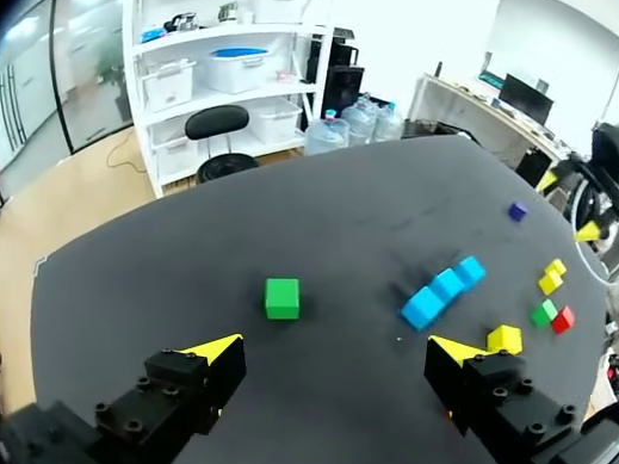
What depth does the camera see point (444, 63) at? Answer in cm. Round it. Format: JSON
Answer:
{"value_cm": 214}
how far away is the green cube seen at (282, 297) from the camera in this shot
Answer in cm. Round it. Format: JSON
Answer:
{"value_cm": 23}
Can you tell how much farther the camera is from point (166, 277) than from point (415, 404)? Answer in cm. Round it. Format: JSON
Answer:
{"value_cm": 8}
